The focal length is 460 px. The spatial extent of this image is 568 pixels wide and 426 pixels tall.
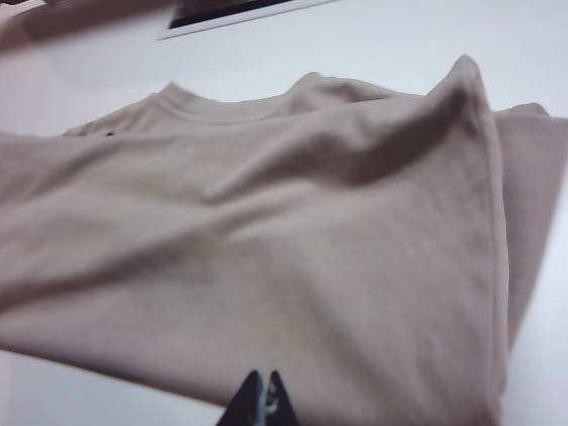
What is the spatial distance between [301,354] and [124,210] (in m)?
0.222

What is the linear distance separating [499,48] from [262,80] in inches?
7.92

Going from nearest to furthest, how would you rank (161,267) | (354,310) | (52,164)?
1. (354,310)
2. (161,267)
3. (52,164)

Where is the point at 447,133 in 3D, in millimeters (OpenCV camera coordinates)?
(88, -43, 244)

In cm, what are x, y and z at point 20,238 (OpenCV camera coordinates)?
(-23.8, 2.3, 43.2)

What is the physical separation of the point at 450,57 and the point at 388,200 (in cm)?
13.5

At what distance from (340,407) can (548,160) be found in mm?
177

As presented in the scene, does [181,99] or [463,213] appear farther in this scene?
[181,99]

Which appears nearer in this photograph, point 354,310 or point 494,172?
point 494,172

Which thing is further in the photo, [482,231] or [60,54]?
[60,54]

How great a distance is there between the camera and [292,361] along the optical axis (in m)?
0.281

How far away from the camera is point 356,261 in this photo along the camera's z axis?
284mm

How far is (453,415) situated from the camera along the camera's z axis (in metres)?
0.218

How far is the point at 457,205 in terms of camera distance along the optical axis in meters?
0.246

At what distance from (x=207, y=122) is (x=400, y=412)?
29.6cm

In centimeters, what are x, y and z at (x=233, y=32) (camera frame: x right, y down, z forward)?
(-5.3, -18.8, 48.1)

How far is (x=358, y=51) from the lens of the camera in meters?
0.380

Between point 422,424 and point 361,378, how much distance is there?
0.040 meters

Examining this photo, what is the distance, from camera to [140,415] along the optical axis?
0.313 m

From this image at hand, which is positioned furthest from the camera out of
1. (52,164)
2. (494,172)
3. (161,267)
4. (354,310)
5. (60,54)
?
(60,54)

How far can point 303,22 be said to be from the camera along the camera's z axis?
0.435m

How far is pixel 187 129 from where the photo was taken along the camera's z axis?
1.404 feet

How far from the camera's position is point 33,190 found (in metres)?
0.452
